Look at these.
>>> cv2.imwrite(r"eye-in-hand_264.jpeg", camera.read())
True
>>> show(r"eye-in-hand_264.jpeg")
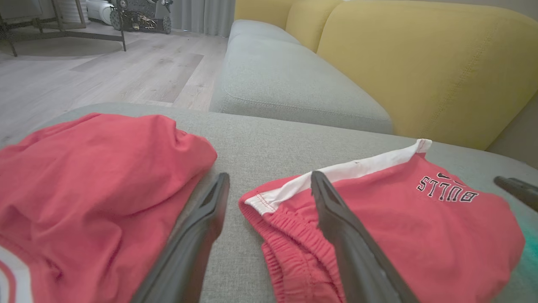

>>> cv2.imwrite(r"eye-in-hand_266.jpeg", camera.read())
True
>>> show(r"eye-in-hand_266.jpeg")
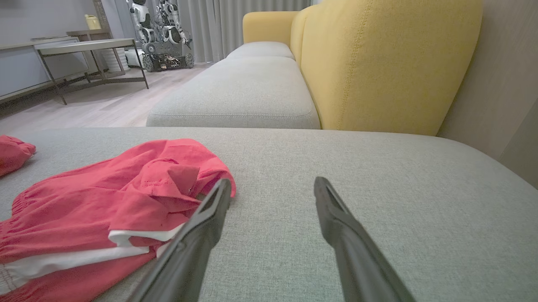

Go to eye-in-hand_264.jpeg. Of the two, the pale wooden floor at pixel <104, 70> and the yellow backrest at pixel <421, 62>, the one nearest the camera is the yellow backrest.
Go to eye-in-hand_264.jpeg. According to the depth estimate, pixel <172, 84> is 1386mm from the camera.
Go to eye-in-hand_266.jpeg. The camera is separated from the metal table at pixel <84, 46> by 1626mm.
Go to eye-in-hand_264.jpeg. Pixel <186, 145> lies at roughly 169mm from the camera.
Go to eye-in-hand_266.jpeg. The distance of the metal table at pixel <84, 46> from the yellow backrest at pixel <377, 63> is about 2252mm.
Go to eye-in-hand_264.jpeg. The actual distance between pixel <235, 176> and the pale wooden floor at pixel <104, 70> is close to 1658mm.
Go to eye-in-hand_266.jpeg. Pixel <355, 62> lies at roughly 485mm from the camera.
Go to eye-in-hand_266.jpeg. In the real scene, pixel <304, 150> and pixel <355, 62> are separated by 295mm, point to point.
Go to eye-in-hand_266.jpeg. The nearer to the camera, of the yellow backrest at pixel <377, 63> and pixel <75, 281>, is pixel <75, 281>.
